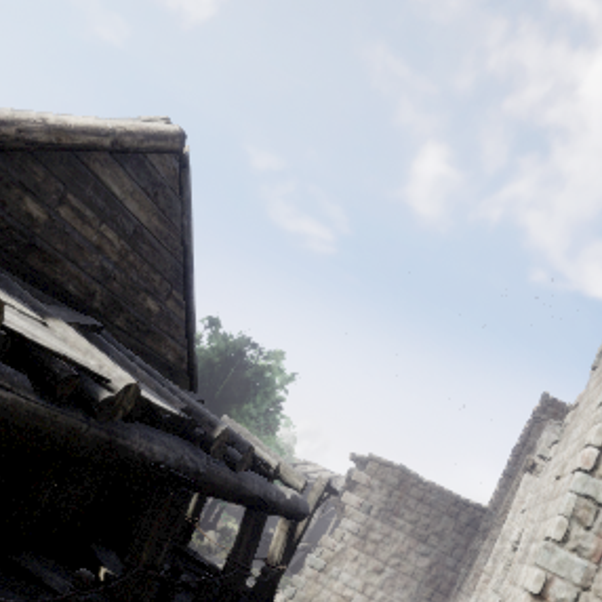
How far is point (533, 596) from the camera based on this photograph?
9356mm

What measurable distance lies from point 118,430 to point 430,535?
18.8 meters

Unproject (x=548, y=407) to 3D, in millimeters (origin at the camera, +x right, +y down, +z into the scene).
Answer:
(8892, 3849, 22759)

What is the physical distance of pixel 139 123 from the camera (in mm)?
9821

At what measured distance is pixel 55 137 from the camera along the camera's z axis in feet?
27.8

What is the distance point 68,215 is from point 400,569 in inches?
731

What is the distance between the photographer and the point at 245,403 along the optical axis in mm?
33827

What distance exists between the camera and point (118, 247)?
10.3 meters

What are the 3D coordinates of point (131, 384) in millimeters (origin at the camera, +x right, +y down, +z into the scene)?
(-1598, 855, 7074)

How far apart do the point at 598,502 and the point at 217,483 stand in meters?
5.76

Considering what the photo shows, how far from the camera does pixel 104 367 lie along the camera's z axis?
7112 millimetres

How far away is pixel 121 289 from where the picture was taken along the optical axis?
10.7 meters

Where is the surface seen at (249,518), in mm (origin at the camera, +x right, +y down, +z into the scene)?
(-860, 4036, 12533)

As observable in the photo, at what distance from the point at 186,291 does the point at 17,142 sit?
4.43 m

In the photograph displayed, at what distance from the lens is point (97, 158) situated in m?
9.33

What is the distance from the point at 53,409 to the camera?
614 cm

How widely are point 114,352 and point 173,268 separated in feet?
8.34
